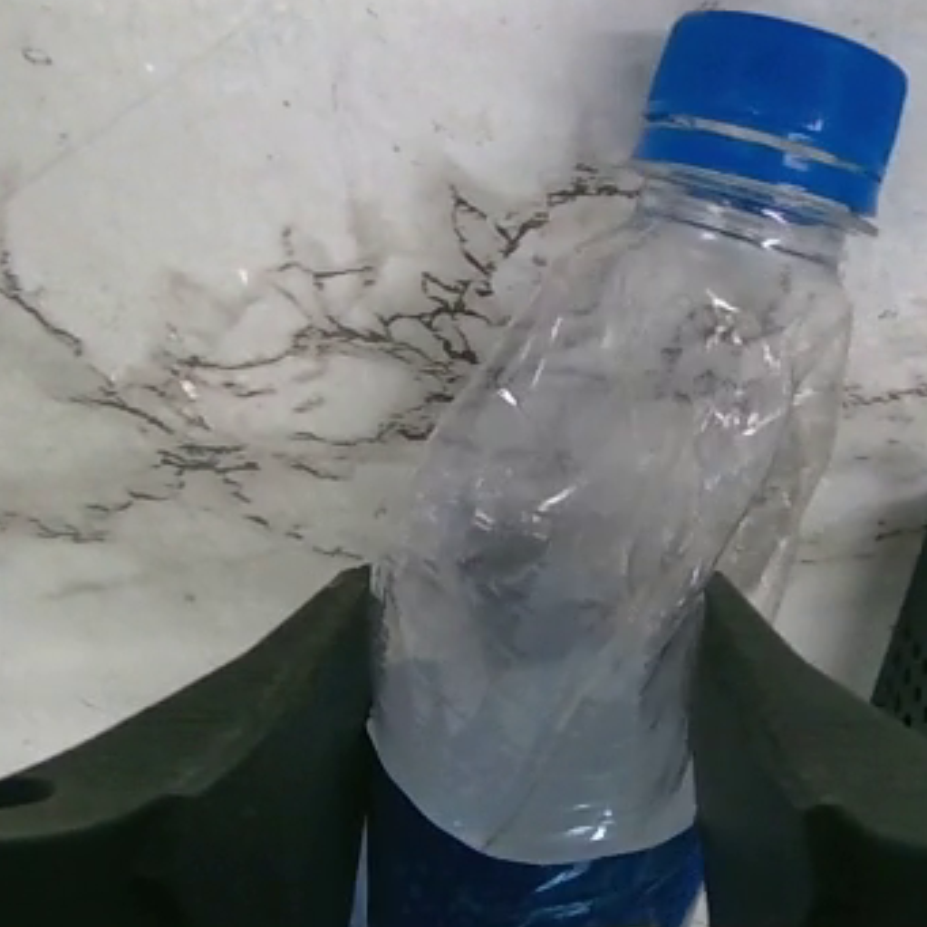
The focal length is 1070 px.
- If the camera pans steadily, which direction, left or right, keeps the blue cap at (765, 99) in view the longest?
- Right.
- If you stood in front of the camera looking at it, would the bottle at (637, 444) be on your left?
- Yes.
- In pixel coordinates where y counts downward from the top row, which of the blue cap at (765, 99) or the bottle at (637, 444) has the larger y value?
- The bottle.
